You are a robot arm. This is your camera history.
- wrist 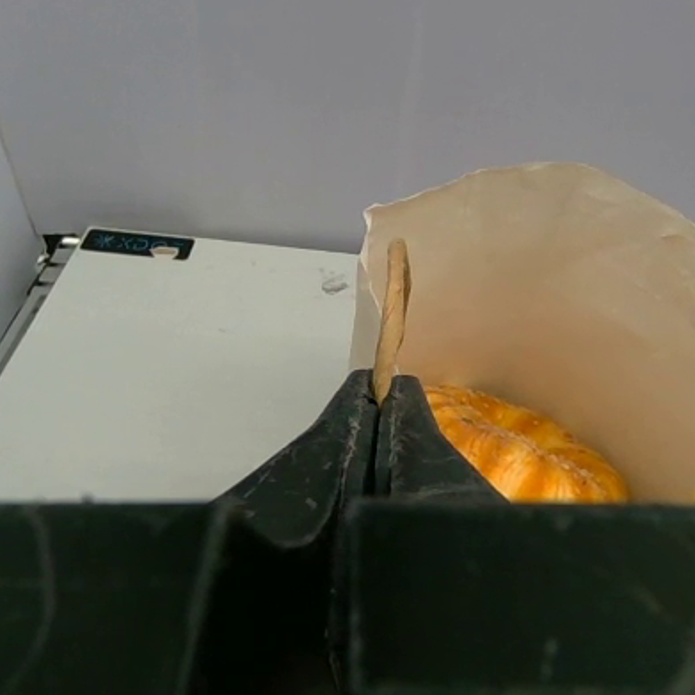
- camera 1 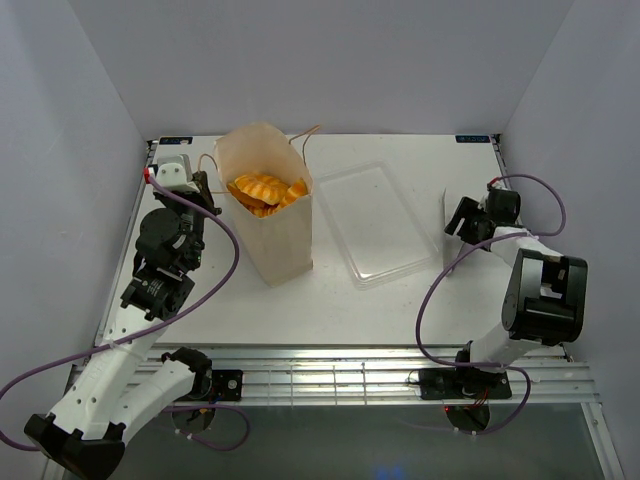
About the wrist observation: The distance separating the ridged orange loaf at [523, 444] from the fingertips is 222 millimetres.
